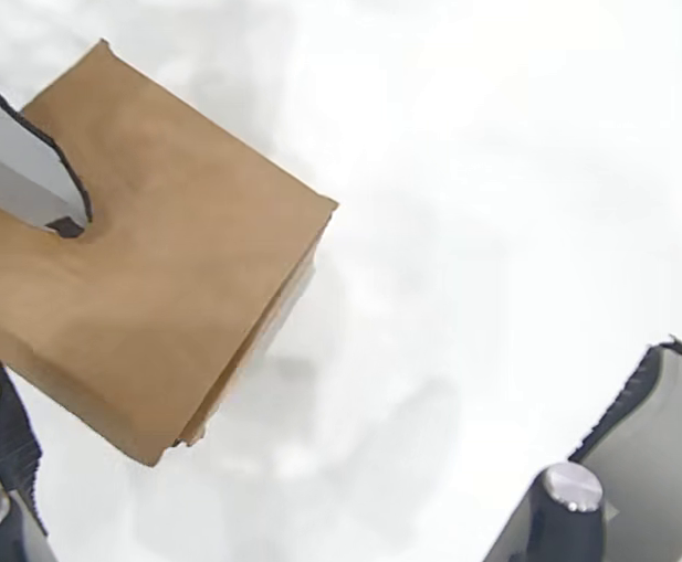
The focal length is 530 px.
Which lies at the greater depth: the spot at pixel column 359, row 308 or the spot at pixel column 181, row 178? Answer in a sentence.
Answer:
For the spot at pixel column 359, row 308 versus the spot at pixel column 181, row 178, the deeper object is the spot at pixel column 359, row 308.
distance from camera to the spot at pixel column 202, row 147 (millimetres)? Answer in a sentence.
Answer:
The depth of the spot at pixel column 202, row 147 is 151 mm.
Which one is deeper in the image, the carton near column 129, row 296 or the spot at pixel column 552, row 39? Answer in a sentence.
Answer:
Comparing how far the spot at pixel column 552, row 39 and the carton near column 129, row 296 are from the camera, the farther is the spot at pixel column 552, row 39.
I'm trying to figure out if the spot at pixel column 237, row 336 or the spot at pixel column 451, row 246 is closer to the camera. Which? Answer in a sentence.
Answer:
For the spot at pixel column 237, row 336 versus the spot at pixel column 451, row 246, closer to the camera is the spot at pixel column 237, row 336.
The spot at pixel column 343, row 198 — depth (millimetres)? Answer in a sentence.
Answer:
Relative to the camera, the spot at pixel column 343, row 198 sits at a depth of 241 mm.
